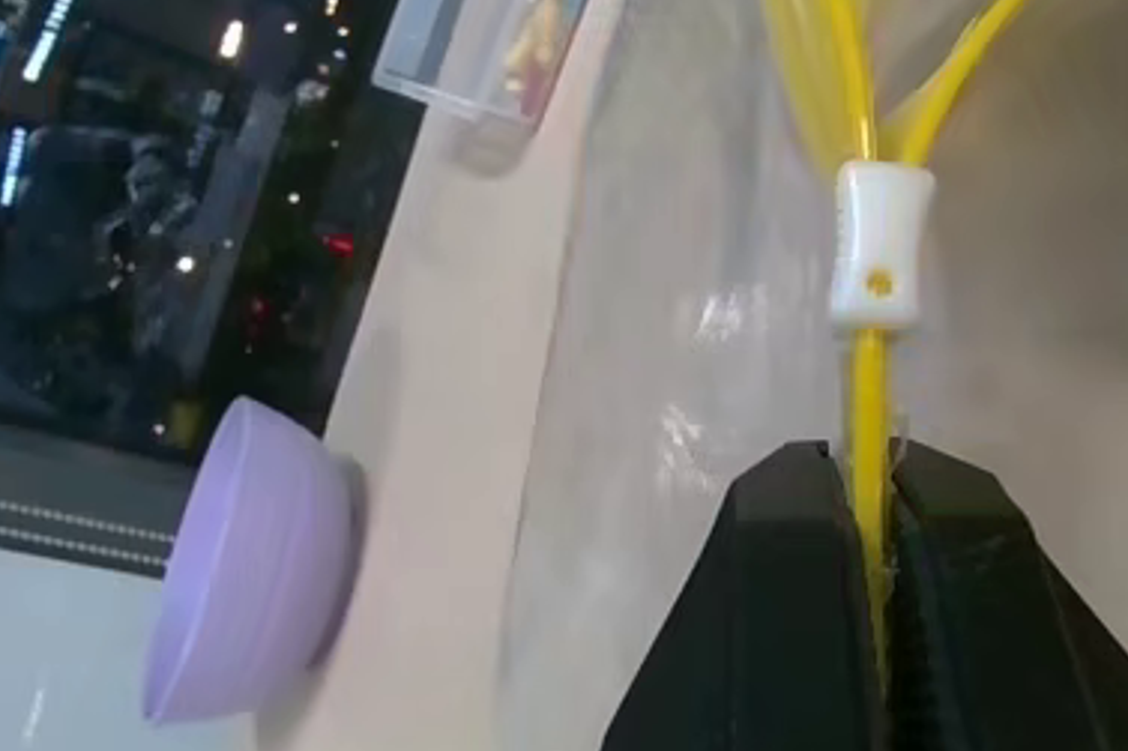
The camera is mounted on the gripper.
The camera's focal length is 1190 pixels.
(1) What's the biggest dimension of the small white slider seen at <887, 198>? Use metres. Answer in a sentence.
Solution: Along its longest axis, the small white slider seen at <887, 198> measures 0.013 metres.
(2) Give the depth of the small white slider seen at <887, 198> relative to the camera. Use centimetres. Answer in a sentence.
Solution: Looking through the camera, the small white slider seen at <887, 198> is about 9.0 centimetres away.
